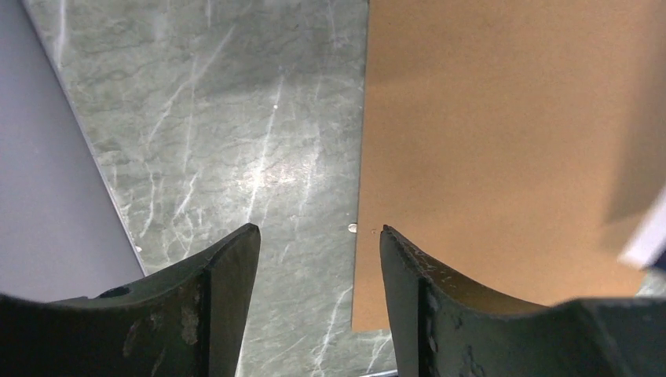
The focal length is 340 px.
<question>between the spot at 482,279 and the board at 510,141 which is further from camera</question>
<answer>The spot at 482,279.</answer>
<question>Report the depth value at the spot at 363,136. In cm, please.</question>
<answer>24.3 cm or so.</answer>
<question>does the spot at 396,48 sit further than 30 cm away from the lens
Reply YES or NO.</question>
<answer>NO</answer>
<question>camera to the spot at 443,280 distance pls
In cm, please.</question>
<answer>Roughly 8.5 cm from the viewpoint.</answer>
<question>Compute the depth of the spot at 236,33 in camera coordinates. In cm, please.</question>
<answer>It's 20.5 cm away.</answer>
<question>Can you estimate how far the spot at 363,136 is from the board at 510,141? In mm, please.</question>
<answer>Looks like 118 mm.</answer>
